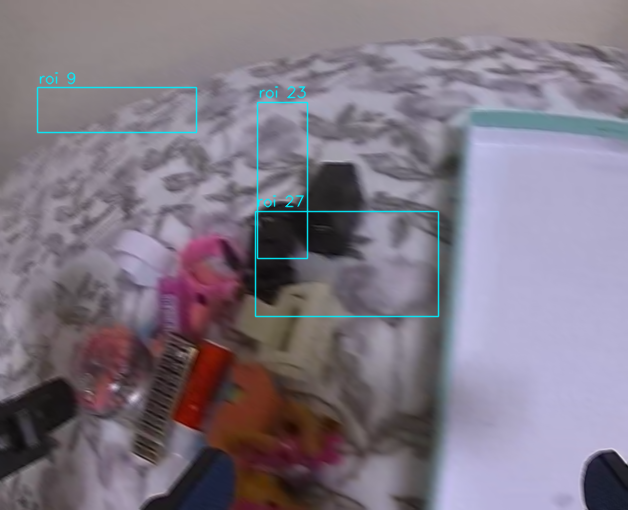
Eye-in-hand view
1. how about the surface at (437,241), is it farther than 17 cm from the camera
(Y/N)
Y
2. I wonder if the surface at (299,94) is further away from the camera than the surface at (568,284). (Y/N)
Y
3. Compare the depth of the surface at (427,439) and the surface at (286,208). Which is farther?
surface at (286,208)
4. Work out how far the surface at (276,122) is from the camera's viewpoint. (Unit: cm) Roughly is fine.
40
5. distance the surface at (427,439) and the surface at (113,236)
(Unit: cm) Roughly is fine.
35
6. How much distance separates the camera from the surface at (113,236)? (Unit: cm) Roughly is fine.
39
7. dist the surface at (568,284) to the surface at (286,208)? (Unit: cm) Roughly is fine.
19
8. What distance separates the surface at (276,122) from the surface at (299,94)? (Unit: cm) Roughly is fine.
6
